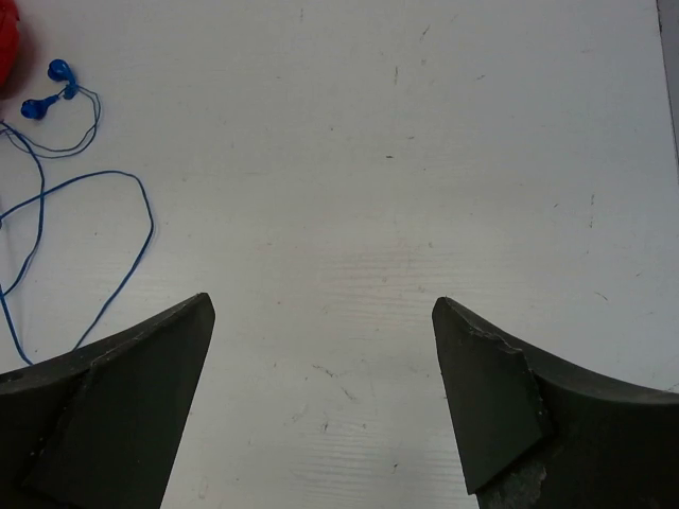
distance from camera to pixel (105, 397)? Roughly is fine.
About 8 cm from the camera.
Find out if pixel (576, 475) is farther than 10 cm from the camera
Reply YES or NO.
NO
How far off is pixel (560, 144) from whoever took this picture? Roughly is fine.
It's 29 cm away.
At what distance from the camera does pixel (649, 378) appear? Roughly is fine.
Close to 25 cm.
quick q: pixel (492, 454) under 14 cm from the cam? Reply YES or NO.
YES
